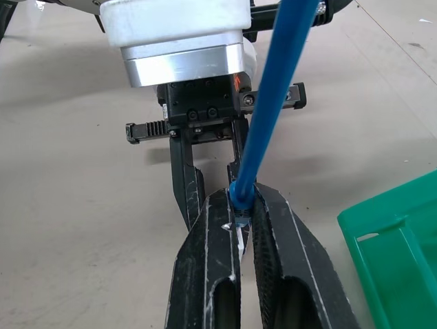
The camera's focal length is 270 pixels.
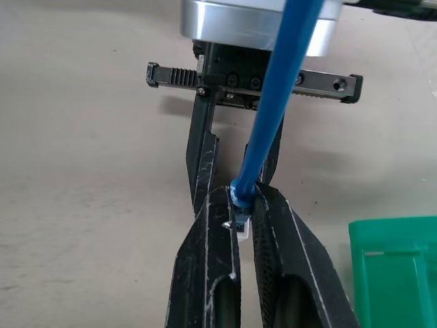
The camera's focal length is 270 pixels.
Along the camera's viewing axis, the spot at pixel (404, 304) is 11.1 cm out.
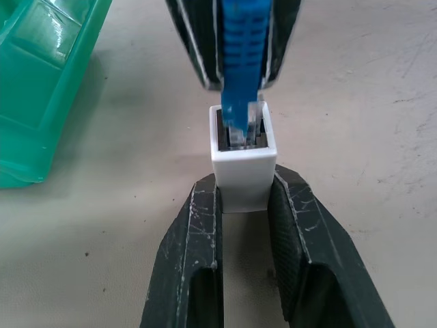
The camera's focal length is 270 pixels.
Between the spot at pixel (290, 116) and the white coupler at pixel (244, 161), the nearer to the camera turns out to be the white coupler at pixel (244, 161).
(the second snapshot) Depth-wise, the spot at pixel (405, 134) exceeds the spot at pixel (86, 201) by 4.3 cm.
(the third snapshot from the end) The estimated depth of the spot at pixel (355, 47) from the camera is 25.9 cm.
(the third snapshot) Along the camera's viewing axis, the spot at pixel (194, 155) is 10.6 cm out.
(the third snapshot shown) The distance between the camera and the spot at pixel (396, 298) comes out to 7.4 cm.
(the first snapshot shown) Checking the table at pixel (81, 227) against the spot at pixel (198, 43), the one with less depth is the spot at pixel (198, 43).
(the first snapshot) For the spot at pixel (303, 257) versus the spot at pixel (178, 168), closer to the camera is the spot at pixel (303, 257).
